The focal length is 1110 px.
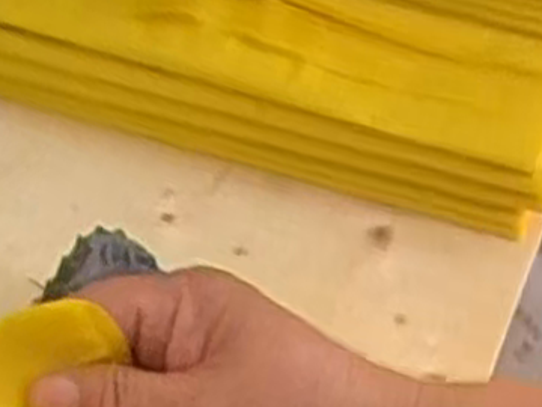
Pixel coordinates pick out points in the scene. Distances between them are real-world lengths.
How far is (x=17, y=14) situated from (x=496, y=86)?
273 millimetres

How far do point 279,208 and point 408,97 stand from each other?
0.090 metres

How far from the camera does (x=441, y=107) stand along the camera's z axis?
0.593 metres

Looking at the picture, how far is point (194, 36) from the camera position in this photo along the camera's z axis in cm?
62.2

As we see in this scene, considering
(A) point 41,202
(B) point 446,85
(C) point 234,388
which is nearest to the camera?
(C) point 234,388

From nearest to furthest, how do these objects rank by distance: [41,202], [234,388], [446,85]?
[234,388] < [41,202] < [446,85]

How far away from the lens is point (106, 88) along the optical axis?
0.626m

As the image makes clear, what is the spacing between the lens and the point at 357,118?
0.595 metres

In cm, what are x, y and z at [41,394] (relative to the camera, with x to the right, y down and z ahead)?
(-6.6, 5.5, 31.5)

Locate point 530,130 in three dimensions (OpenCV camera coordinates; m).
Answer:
(0.134, -0.037, 0.601)

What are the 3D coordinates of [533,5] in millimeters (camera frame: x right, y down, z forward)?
(161, -121, 717)

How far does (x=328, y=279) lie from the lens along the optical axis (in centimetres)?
53.8

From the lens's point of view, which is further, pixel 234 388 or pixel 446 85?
pixel 446 85

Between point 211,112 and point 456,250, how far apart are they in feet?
0.492

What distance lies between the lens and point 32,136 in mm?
628

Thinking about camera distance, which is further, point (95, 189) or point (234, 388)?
point (95, 189)

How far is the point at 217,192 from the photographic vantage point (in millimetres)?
607

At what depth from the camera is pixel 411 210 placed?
1.965 ft

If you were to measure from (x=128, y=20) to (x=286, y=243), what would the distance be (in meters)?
0.167

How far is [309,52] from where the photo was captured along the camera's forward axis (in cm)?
62.0

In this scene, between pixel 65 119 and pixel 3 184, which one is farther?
pixel 65 119

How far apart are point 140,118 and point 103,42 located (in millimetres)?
47

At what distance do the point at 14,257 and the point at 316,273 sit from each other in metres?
0.146
